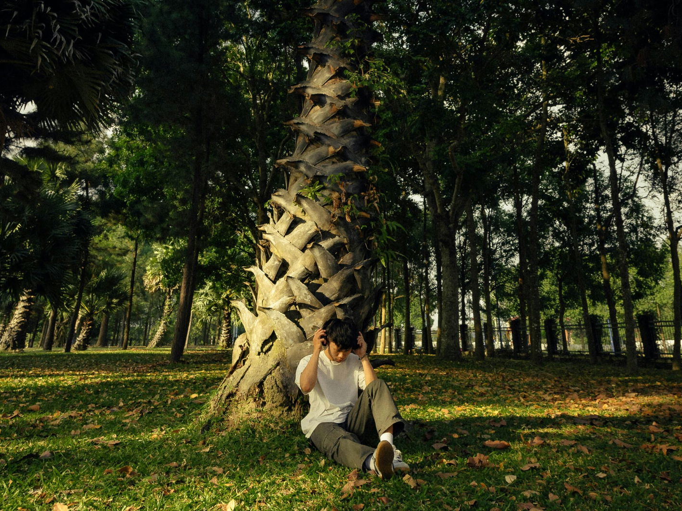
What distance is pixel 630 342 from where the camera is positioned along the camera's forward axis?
11271 mm

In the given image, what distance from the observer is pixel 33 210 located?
42.2 ft

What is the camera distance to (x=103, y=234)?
2461 cm

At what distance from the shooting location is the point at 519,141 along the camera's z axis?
1468 centimetres

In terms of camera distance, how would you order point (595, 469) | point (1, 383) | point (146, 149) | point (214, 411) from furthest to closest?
point (146, 149)
point (1, 383)
point (214, 411)
point (595, 469)

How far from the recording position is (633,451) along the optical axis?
3.85 meters

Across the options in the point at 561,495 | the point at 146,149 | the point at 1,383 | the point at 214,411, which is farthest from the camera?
the point at 146,149

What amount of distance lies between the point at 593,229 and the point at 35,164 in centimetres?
2589

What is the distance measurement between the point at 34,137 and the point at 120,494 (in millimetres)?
10737

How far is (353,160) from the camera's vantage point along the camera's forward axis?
4333 mm

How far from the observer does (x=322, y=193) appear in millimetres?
4192

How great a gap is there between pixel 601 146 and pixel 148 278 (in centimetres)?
2995

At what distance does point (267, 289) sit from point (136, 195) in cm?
1619

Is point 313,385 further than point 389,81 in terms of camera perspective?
No

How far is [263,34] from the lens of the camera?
1176 centimetres

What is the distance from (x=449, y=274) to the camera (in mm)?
14471

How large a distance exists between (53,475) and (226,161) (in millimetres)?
12450

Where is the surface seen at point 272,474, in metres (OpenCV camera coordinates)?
(-0.51, 1.64, 2.98)

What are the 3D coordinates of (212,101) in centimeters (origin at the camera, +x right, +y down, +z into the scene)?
(-422, -506, 1297)

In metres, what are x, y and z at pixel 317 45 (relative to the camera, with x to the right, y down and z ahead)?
(-0.28, -2.51, 4.75)

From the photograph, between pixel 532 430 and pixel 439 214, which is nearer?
pixel 532 430

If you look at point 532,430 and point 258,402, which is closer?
point 258,402

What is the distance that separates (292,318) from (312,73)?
118 inches
